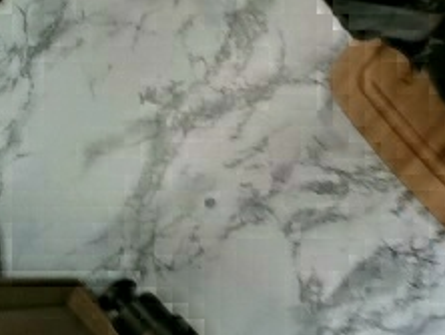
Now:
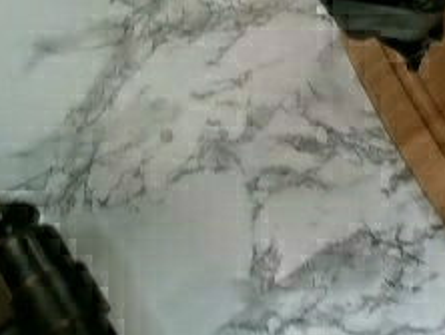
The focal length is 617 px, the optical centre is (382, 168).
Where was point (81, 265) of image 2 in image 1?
[178, 317]
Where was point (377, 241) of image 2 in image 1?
[396, 253]
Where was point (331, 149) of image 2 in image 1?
[345, 187]
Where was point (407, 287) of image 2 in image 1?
[427, 285]
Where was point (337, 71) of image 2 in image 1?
[337, 123]
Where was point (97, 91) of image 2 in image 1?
[146, 178]
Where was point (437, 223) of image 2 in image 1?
[441, 229]
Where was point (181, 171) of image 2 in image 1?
[228, 229]
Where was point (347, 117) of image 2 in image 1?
[352, 159]
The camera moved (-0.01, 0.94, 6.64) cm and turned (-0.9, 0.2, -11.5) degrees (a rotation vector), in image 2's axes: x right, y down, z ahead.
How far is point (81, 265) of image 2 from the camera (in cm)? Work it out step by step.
Same point in image 1: (178, 317)
Lens distortion: small
With the camera's turn undone = (178, 317) rotated by (0.9, -0.2, 11.5) degrees = (152, 263)
Parallax in x = 152 − 81 = 71 px
Pixels from centre = 152 − 382 = -230 px
Depth = (focal length × move right − pixels from centre × move ahead) ÷ parallax = (617 × (-0.01) − (-230) × 6.64) ÷ 71 = (-6.17 − (-1527.2)) ÷ 71 = 1521.03 ÷ 71 = 21.4 cm
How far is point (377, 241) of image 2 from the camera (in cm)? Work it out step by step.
Same point in image 1: (396, 253)
Lens distortion: small
With the camera's turn undone = (396, 253) rotated by (0.9, -0.2, 11.5) degrees = (378, 244)
Parallax in y = 244 − 241 = 3 px, too small to triangulate
Depth ≈ 28.0 cm
